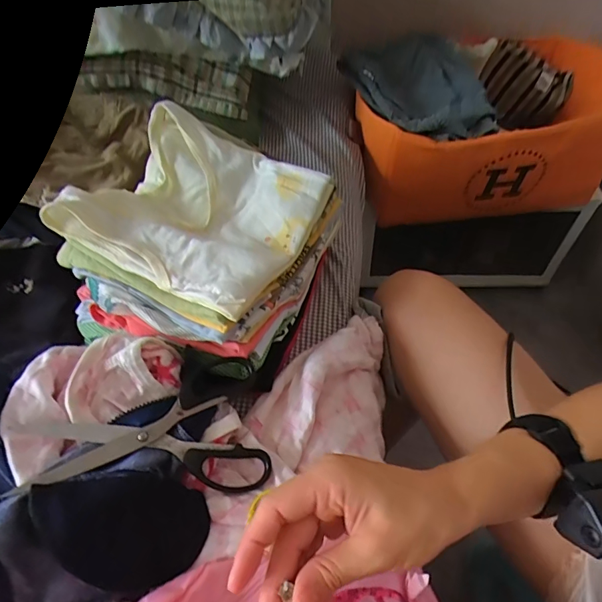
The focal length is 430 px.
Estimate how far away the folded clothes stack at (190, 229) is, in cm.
44.1
